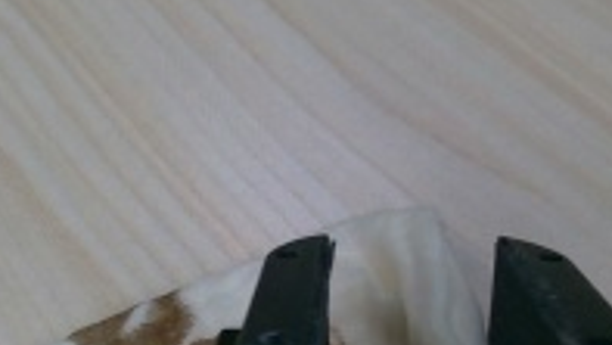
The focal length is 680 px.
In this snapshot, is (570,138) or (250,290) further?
(570,138)

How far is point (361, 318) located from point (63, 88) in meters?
0.096

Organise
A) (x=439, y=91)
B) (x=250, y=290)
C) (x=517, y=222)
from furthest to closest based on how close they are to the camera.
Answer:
(x=439, y=91) > (x=517, y=222) > (x=250, y=290)

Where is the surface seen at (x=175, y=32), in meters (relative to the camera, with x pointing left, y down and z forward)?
(0.034, -0.036, 0.185)

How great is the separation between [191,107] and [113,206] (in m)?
0.032

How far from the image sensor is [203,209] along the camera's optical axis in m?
0.157

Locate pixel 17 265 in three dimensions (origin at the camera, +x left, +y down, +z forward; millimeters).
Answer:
(63, 21, 151)

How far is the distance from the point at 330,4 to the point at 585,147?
77mm

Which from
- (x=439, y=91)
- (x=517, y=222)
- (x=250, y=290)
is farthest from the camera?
(x=439, y=91)

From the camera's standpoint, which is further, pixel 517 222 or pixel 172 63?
pixel 172 63

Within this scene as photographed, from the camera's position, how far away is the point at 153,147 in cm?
16.6

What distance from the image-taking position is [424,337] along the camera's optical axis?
0.136 metres

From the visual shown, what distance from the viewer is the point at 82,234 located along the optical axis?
0.507 feet

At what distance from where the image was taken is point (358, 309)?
0.465 ft

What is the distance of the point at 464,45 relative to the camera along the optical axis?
0.593 feet

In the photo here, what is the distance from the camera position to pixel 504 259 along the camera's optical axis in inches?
4.00

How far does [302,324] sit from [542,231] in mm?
92

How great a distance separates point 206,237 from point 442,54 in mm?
78

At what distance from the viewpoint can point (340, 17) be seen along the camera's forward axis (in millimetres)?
187

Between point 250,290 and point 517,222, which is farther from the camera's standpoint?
point 517,222

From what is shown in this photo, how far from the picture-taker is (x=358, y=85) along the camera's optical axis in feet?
0.573

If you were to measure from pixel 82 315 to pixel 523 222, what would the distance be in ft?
0.327

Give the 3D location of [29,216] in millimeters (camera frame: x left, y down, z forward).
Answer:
(63, 10, 158)
